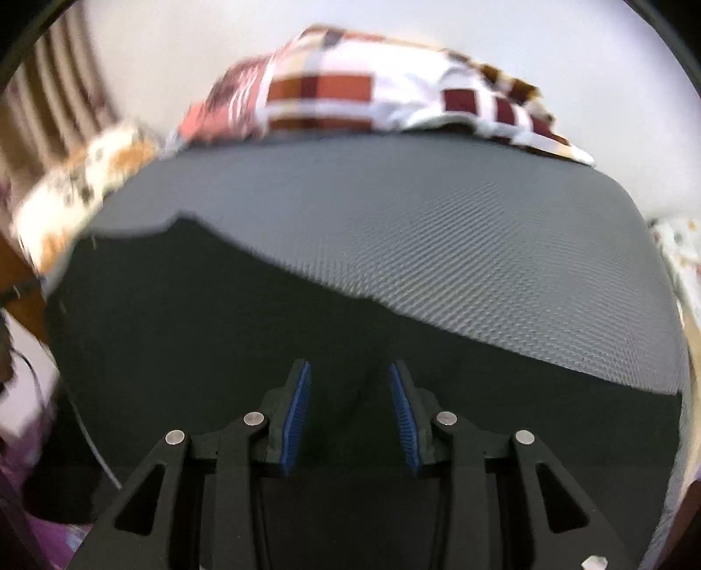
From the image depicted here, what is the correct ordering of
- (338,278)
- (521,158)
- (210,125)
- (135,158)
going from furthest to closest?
(135,158) > (210,125) > (521,158) > (338,278)

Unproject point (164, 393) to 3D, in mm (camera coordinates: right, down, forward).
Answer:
(-134, 70, 156)

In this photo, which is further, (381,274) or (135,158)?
(135,158)

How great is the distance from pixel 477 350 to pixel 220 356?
0.166 m

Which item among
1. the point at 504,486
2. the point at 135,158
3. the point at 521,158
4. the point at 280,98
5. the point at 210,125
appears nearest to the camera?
the point at 504,486

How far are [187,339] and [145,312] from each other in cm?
7.2

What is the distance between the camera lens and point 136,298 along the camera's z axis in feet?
0.700

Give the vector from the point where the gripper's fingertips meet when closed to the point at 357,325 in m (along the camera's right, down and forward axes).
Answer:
(0.004, -0.019, 0.039)

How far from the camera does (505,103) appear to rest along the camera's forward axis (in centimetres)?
27.4

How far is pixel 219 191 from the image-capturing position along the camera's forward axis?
0.332 m

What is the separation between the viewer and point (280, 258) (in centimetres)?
22.4

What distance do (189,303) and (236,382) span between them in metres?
0.089

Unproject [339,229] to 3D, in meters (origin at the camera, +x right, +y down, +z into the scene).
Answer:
(-0.008, -0.062, 0.239)

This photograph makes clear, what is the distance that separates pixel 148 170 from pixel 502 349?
82.0cm

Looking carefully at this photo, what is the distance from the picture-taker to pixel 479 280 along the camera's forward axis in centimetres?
18.3

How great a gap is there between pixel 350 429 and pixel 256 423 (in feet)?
0.227

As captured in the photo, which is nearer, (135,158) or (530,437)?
(530,437)

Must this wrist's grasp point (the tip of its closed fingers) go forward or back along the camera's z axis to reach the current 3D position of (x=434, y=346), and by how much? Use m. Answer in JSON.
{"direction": "forward", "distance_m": 0.025}

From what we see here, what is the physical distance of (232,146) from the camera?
443 millimetres

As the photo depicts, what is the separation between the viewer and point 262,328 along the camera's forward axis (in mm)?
176

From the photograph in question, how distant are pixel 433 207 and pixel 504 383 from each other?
0.568ft

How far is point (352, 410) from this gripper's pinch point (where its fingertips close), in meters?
0.025

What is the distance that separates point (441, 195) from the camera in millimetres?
249

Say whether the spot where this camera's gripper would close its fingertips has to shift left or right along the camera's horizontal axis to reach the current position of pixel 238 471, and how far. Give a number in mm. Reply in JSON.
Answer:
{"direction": "left", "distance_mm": 29}

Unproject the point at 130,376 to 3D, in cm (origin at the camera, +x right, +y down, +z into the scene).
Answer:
(-18.6, 6.7, 16.8)

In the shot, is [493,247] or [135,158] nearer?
[493,247]

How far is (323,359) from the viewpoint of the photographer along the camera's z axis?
0.516 ft
